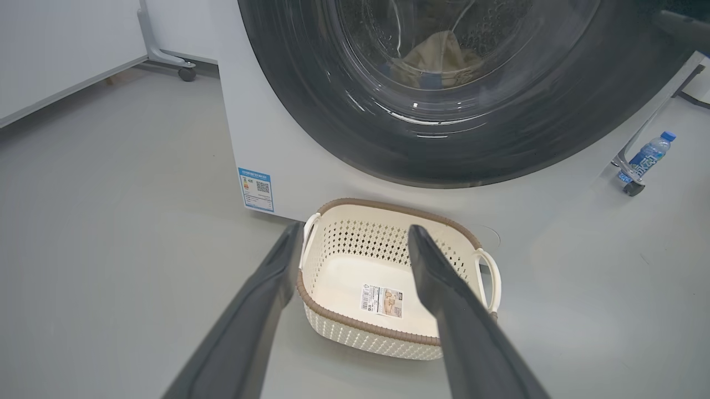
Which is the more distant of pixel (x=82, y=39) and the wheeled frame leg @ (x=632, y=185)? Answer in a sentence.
Measured from the camera, the farther of pixel (x=82, y=39) and the wheeled frame leg @ (x=632, y=185) is the wheeled frame leg @ (x=632, y=185).

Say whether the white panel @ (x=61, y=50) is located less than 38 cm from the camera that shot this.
No.

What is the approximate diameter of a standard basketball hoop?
About 46 centimetres (18 inches)

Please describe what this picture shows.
A cream basket with a brown rim sits on a grey floor in front of a white front-loading washing machine, with two dark gripper fingers in the foreground and a plastic bottle to the right.

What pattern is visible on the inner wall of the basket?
Rows of small holes

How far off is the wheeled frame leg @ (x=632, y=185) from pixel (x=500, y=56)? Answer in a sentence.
The distance from pixel (x=500, y=56) to the wheeled frame leg @ (x=632, y=185) is 96.4 cm.

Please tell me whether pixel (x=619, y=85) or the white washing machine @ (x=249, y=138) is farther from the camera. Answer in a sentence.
Of pixel (x=619, y=85) and the white washing machine @ (x=249, y=138), the more distant from the viewpoint is the white washing machine @ (x=249, y=138).

